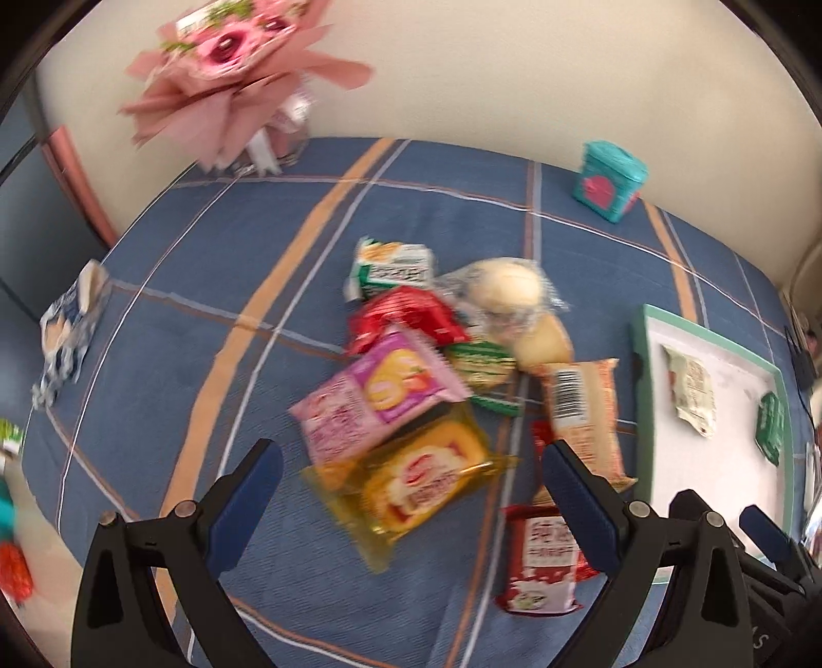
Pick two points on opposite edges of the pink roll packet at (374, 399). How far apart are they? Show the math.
Physical size ≈ 9.9 cm
Edge pixels: (307, 447), (439, 354)
Size in the image = √((439 − 307)² + (447 − 354)²) = 161 px
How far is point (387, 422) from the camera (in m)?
0.171
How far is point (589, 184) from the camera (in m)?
0.309
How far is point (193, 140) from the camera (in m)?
0.231
